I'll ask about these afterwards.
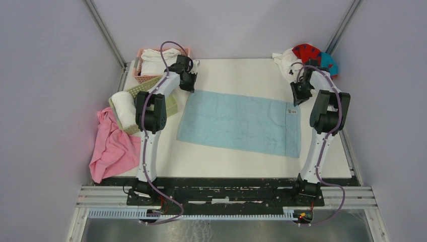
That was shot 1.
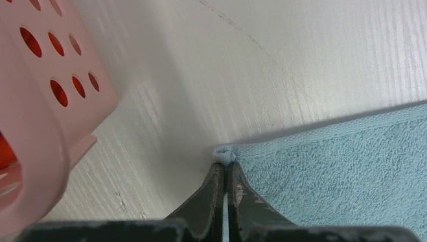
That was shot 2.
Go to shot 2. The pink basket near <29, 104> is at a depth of 2.3 inches.
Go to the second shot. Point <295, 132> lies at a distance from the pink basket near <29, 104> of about 4.6 inches.
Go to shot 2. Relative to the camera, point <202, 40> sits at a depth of 5.1 inches.
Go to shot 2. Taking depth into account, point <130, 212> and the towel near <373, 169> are 5.3 inches apart.
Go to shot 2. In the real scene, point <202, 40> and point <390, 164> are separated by 4.7 inches, point to point.
